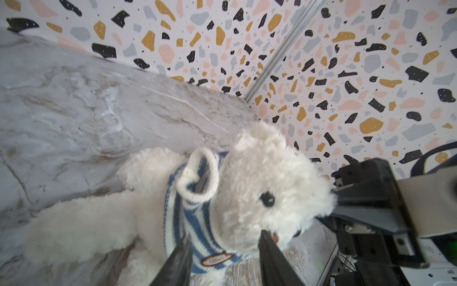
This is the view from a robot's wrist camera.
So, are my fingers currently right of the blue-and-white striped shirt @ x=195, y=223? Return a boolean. True
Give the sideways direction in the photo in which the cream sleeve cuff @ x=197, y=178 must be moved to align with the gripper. Right
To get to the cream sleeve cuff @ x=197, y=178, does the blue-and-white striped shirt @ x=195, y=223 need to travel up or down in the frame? Up
